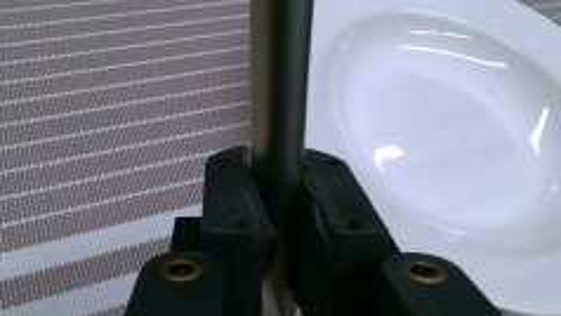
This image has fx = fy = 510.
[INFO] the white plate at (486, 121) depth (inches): 12
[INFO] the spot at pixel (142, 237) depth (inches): 8
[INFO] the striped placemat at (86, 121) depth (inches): 9
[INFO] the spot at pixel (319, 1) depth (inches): 11
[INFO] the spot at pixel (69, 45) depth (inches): 10
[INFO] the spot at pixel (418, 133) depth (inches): 11
